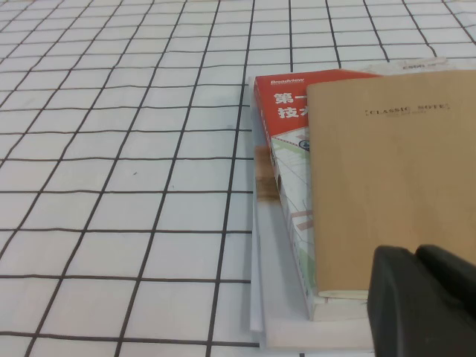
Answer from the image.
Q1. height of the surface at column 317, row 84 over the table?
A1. ~2.9 cm.

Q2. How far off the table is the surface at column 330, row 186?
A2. ~3.1 cm.

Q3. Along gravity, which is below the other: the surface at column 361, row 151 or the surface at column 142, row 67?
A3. The surface at column 142, row 67.

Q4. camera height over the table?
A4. ~21.9 cm.

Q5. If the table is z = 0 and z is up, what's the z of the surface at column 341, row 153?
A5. ~3.1 cm.

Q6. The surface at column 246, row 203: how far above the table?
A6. ~0.0 cm.

